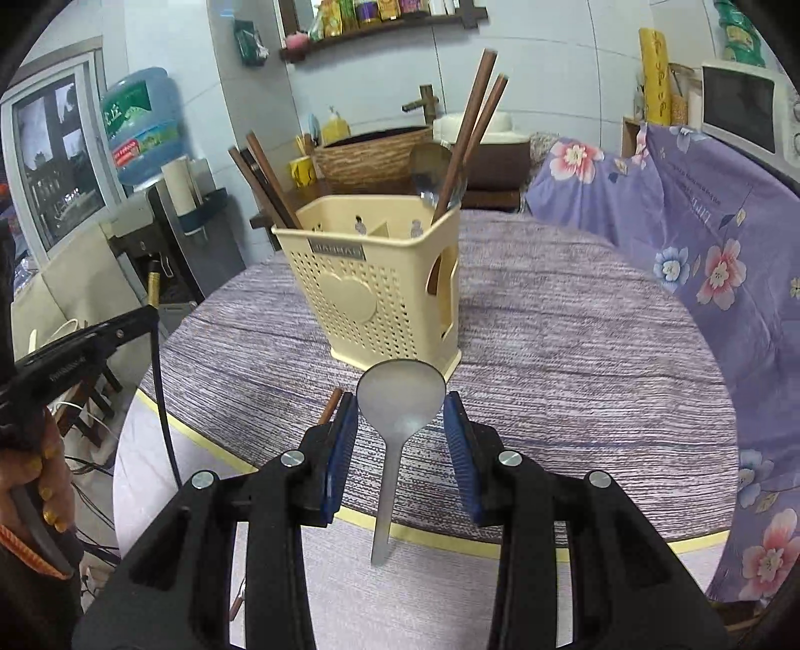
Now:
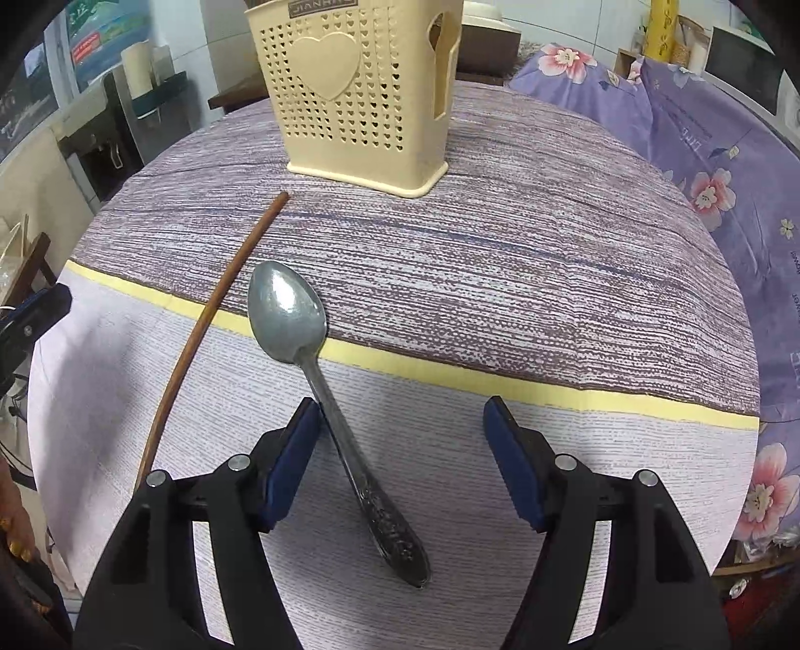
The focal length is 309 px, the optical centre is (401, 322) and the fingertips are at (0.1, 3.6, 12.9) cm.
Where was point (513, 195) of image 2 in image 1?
[513, 381]
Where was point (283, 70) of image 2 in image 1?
[315, 289]
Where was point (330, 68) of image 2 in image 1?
[355, 302]
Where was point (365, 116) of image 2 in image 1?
[388, 339]
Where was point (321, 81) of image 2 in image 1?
[349, 308]
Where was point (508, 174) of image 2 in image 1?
[512, 354]
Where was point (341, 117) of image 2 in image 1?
[369, 335]
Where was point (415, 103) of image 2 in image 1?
[424, 333]
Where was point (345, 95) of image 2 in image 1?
[370, 323]
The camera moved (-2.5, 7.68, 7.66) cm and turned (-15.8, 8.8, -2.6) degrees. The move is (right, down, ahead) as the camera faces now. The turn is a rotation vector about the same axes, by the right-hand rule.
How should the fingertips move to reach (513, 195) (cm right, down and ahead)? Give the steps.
In image 1: (513, 381)
Lens distortion: too large to triangulate
Depth by eye ≈ 20.6 cm
Right of the camera ≈ 8.4 cm
Down from the camera ≈ -9.6 cm
Offset = (right, down, depth) - fingertips = (8.4, -9.6, 20.6) - (0.1, 3.6, 12.9) = (8.3, -13.2, 7.7) cm
If I closed now, would that point be between the fingertips? no
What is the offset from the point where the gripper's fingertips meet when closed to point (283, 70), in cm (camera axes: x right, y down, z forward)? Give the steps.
In image 1: (315, 289)
Lens distortion: too large to triangulate
Depth by eye ≈ 14.9 cm
Right of the camera ≈ -8.3 cm
Down from the camera ≈ -17.6 cm
Offset = (right, down, depth) - fingertips = (-8.3, -17.6, 14.9) - (0.1, 3.6, 12.9) = (-8.4, -21.2, 2.0) cm
If I closed now, would that point be between the fingertips? no
